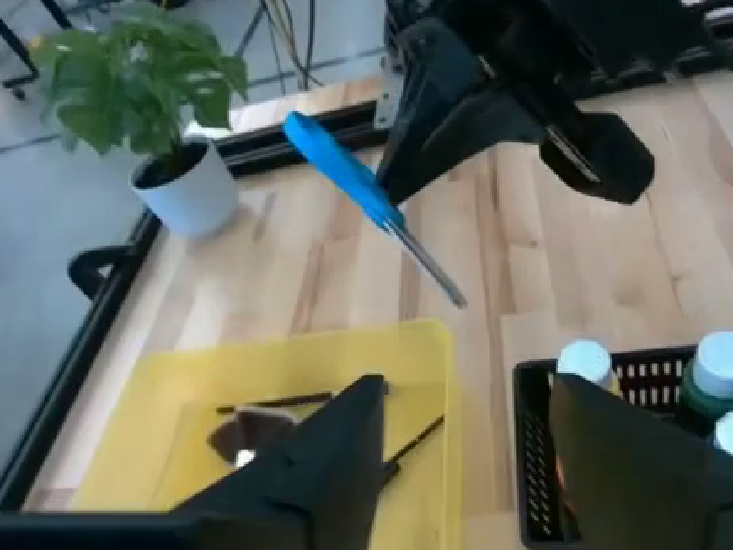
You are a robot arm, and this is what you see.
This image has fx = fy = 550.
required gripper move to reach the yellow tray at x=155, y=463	Left 219 mm, down 210 mm, forward 258 mm
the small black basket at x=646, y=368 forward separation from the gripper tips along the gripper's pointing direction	199 mm
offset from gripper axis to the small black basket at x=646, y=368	Right 125 mm, down 96 mm
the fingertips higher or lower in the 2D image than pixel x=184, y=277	Lower
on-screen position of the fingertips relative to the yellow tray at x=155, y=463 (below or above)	Above
